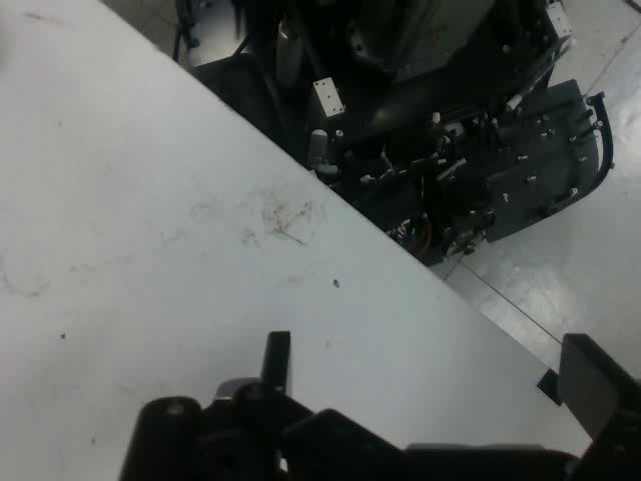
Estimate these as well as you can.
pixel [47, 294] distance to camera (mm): 338
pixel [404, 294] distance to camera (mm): 362
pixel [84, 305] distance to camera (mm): 340
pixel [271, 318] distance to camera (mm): 351
